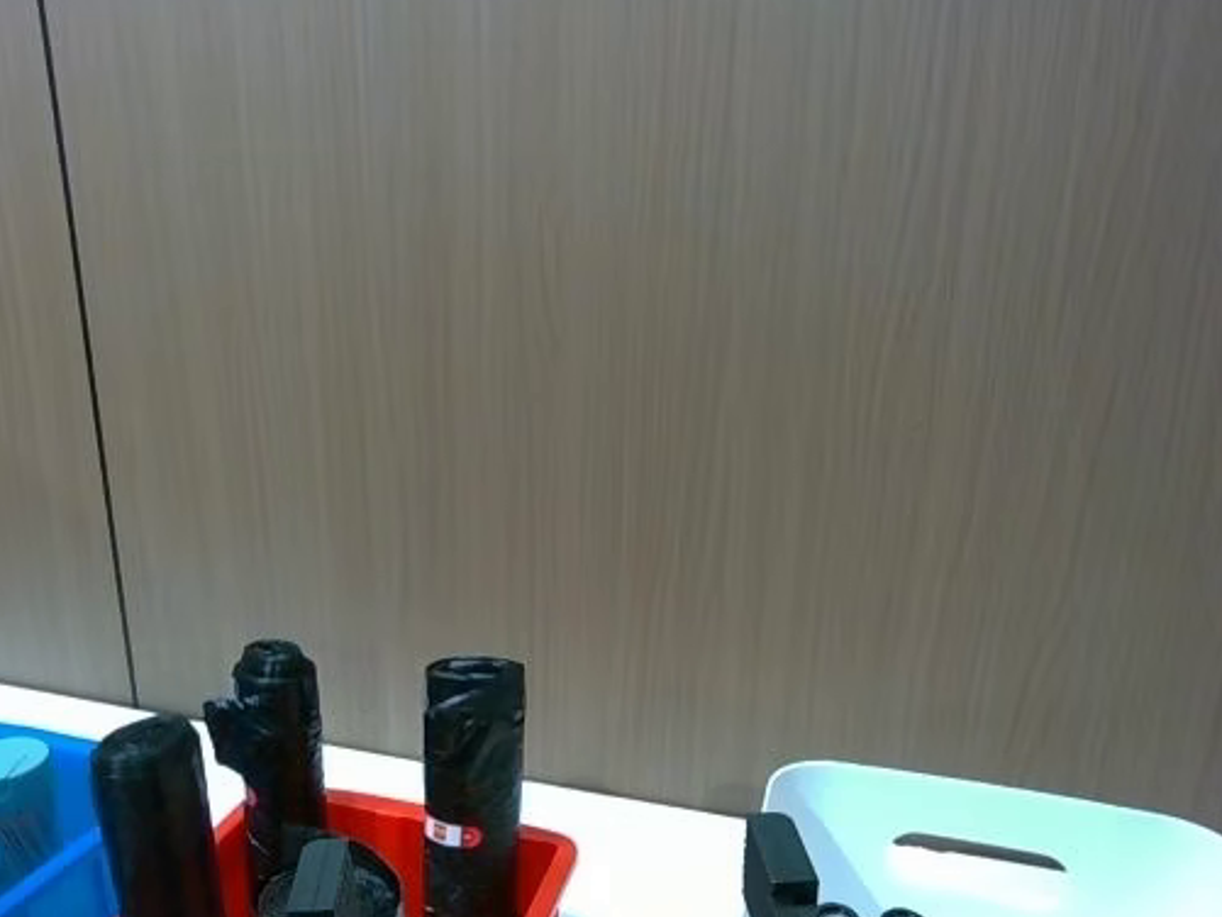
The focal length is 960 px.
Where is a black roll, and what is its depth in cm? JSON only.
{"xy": [150, 786], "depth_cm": 36.0}
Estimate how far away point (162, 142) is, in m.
0.604
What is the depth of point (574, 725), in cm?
64.0
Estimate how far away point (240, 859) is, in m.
0.481
